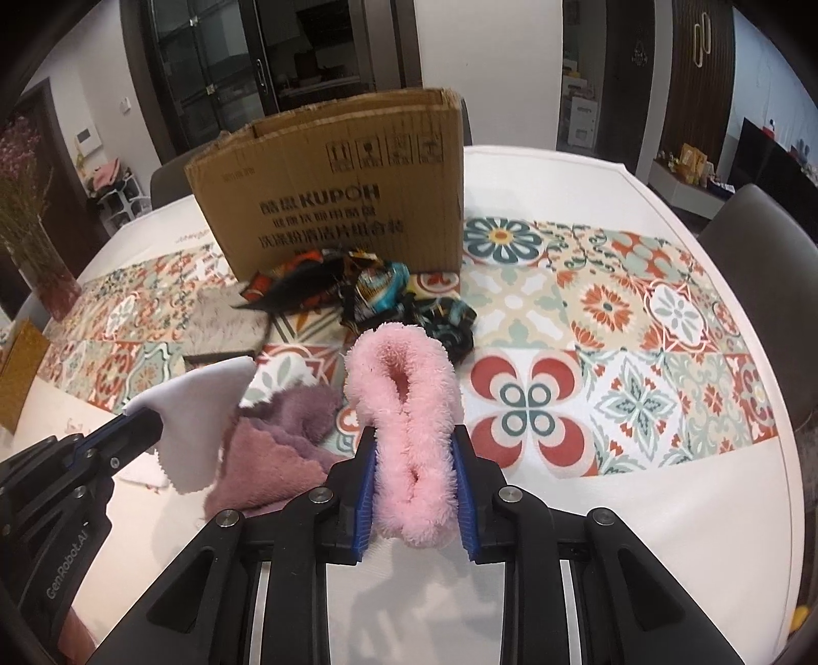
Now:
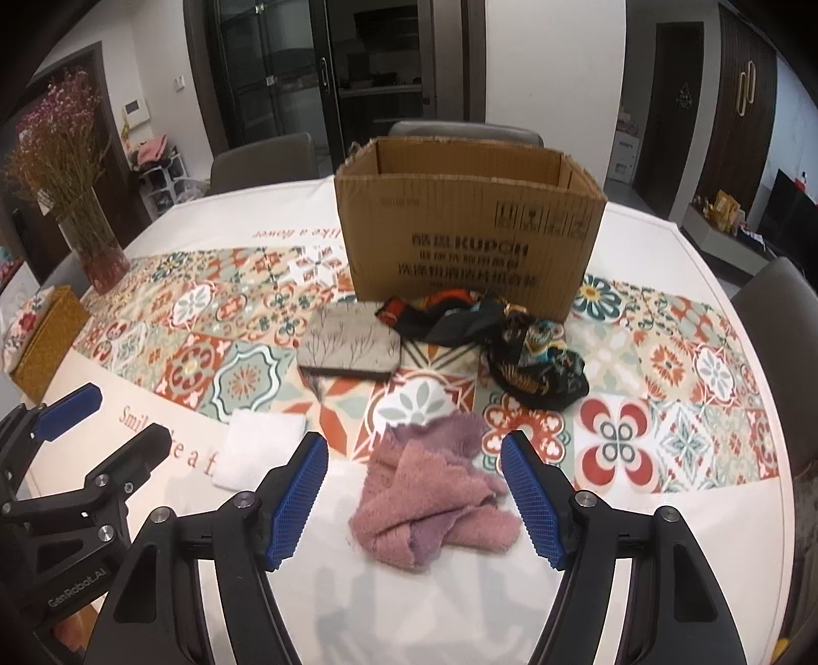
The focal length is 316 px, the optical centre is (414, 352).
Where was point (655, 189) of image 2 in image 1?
[617, 149]
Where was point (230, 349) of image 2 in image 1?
[140, 351]
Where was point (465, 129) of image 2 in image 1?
hidden
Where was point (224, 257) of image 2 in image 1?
[150, 267]
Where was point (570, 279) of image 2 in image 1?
[444, 214]
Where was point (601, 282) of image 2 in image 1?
[518, 224]
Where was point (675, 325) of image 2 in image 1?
[618, 262]
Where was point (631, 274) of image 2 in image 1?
[560, 215]
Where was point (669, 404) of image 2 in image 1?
[609, 354]
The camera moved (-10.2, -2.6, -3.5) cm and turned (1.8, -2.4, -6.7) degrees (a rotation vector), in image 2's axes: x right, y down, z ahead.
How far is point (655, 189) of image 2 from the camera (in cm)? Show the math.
In image 1: (617, 149)
Lens distortion: too large to triangulate
Estimated depth ≈ 203.5 cm
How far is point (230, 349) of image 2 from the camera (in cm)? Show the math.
In image 1: (140, 351)
Lens distortion: too large to triangulate
Estimated depth ≈ 31.7 cm
